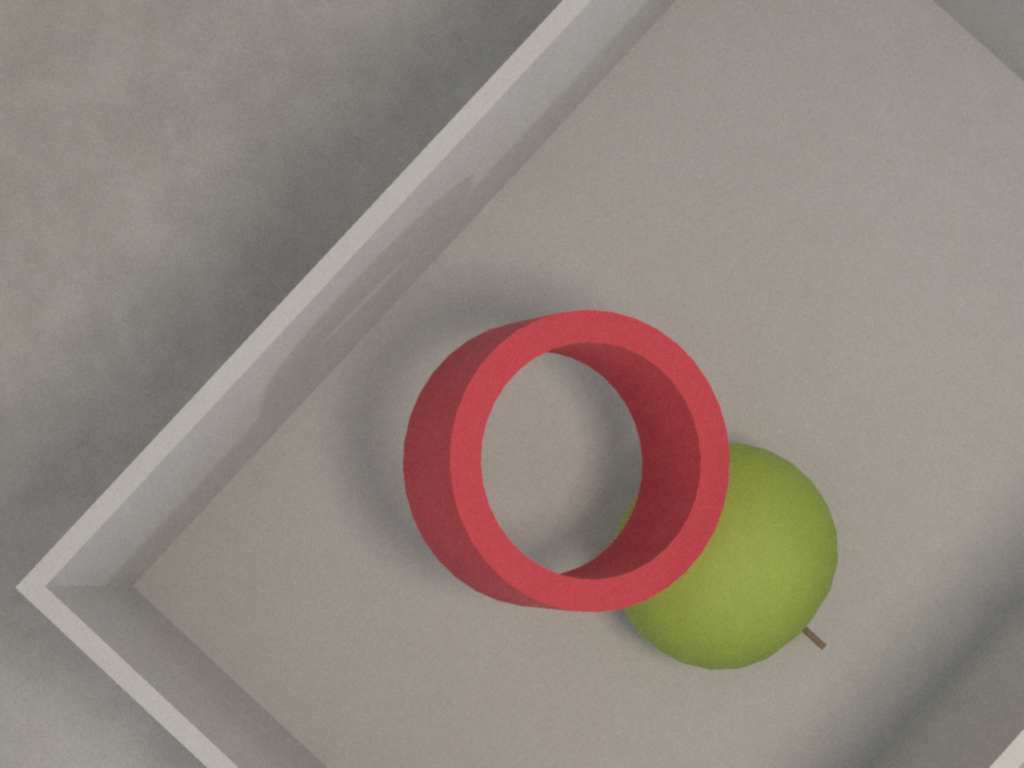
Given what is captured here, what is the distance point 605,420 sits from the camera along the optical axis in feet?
2.96

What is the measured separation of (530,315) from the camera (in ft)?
2.97

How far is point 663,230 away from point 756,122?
0.178 ft

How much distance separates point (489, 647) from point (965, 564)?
180mm

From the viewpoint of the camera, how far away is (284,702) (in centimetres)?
89.3

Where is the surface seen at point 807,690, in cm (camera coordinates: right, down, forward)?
(11.0, 11.4, 89.3)

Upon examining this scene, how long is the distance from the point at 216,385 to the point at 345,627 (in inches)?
7.32

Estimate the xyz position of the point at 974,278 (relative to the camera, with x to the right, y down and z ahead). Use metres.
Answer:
(0.174, -0.040, 0.906)

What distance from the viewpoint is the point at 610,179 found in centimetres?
90.9

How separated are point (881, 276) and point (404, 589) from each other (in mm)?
214

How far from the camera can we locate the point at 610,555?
81.1 centimetres

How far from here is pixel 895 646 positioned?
0.89m

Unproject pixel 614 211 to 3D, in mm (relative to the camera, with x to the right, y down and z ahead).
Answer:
(39, -65, 908)

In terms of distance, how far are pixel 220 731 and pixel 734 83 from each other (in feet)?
1.06

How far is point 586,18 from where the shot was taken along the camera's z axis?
0.77 metres

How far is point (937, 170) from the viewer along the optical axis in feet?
2.98

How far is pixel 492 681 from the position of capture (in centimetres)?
89.4

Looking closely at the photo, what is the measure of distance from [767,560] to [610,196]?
6.57 inches
